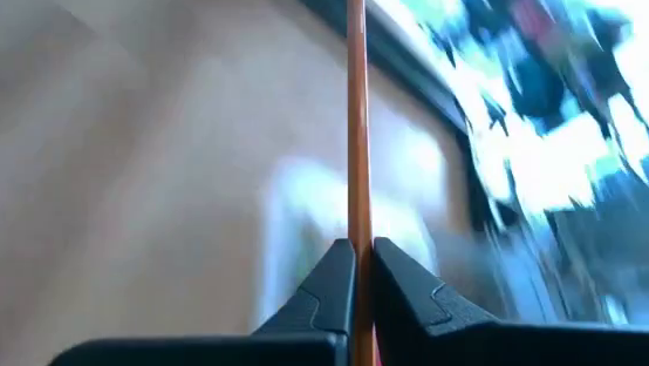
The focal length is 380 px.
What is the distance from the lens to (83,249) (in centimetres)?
18.0

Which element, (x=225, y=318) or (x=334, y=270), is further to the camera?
(x=225, y=318)

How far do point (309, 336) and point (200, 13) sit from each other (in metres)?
0.340

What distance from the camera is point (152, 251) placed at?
201mm

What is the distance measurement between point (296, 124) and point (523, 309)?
0.933 ft

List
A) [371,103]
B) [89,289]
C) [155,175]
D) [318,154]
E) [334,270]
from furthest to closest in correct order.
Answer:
[371,103]
[318,154]
[155,175]
[89,289]
[334,270]

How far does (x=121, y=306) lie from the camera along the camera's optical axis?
17.9cm

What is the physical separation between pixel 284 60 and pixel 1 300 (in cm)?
28.6

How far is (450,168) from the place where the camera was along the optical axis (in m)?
0.493

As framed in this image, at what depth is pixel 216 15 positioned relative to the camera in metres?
0.331

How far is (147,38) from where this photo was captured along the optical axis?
269mm

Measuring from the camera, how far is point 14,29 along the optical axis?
0.209 metres

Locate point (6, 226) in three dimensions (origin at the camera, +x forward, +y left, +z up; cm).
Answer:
(16.5, 14.0, -1.9)

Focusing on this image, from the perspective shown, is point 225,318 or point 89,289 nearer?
point 89,289

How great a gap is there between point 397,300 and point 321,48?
1.280ft

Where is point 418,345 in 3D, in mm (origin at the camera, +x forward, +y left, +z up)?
(60, -15, -26)

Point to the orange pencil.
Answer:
[354, 106]

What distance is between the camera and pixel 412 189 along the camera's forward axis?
407 millimetres
